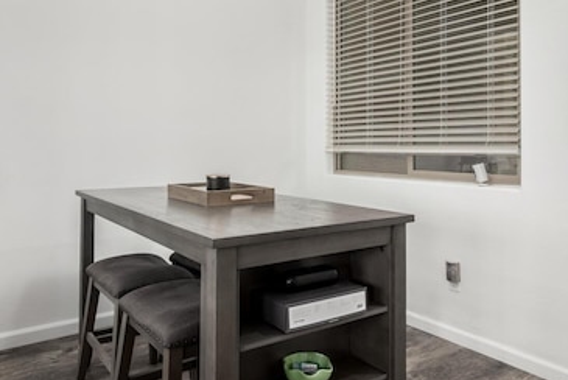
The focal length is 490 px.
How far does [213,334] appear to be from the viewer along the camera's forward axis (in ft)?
4.27

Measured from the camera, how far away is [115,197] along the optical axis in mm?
2208

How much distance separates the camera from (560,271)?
235cm

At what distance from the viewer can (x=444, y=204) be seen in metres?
2.88

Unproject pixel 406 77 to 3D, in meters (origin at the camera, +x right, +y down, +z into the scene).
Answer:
(0.79, -0.73, 3.09)

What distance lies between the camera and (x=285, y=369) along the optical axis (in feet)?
5.27

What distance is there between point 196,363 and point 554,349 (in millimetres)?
1730

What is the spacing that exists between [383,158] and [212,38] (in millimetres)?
1454

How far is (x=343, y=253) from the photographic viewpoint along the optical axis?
1.72 metres

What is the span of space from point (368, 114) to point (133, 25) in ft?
5.47

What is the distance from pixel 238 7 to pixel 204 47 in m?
0.44

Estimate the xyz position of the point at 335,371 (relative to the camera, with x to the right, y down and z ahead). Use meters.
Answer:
(0.17, 0.61, 1.70)

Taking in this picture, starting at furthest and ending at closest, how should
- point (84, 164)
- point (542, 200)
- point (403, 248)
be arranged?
point (84, 164) → point (542, 200) → point (403, 248)

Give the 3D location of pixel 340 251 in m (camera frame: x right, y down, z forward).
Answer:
(0.17, 0.19, 1.54)

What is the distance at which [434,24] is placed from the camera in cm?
289

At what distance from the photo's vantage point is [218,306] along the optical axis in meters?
1.29

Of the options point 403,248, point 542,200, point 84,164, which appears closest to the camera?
point 403,248

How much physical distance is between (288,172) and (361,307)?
2.35 m

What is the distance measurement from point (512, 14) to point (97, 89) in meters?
2.35

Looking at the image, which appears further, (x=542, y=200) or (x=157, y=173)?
(x=157, y=173)

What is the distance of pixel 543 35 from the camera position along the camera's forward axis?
2324 millimetres

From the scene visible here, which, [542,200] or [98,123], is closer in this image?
[542,200]

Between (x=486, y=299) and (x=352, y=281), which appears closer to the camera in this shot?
(x=352, y=281)
